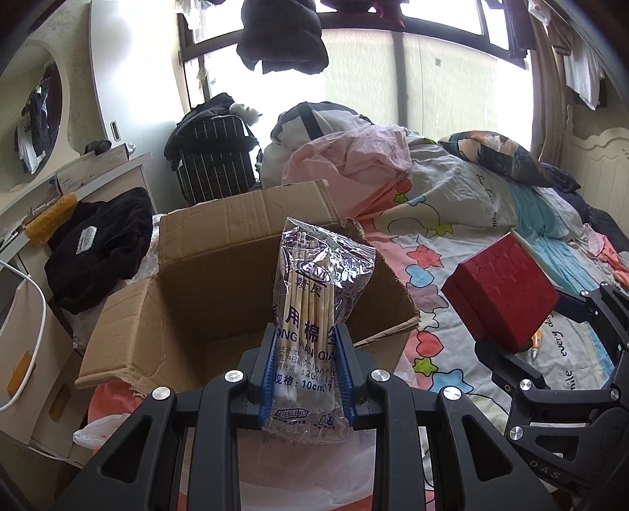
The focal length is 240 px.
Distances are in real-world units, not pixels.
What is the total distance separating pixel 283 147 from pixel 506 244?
69.7cm

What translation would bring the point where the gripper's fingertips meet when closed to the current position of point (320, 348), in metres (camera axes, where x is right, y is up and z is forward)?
(0.007, -0.002, -0.022)

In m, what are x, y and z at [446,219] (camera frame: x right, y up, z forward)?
(0.368, 0.131, 0.546)

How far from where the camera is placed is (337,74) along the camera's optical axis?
1015 mm

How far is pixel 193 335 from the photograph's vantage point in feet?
1.050

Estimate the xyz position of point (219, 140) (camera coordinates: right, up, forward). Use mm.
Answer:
(-317, 477, 760)

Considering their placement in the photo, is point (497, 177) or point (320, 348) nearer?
point (320, 348)

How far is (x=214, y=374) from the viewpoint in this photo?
0.307 metres

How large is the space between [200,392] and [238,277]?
0.227 meters

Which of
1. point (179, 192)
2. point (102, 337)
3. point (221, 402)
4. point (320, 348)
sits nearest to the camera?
point (221, 402)

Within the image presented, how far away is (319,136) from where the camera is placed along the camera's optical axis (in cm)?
56.7

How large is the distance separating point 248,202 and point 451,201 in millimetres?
506

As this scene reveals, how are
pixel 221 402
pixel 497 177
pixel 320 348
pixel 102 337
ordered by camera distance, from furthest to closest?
pixel 497 177 → pixel 102 337 → pixel 320 348 → pixel 221 402

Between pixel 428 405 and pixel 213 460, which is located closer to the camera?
pixel 213 460

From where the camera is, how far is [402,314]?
0.202m

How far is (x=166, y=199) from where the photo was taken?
903mm

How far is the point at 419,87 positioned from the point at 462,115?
12.65 inches

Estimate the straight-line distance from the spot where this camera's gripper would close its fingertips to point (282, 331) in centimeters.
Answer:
3.0

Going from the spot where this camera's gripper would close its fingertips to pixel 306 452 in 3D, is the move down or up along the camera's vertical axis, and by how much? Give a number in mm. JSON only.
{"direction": "down", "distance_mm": 172}

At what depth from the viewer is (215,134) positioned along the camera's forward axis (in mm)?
744

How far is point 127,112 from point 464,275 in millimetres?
1176

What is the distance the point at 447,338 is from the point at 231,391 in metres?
0.353

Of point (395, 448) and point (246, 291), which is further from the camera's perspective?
point (246, 291)

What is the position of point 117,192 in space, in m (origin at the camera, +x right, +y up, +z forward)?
(-0.476, 0.195, 0.454)

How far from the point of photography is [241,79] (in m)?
1.059

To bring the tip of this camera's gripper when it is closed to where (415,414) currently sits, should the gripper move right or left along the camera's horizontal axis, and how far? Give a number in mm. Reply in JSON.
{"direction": "right", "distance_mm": 37}

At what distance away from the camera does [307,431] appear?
98 mm
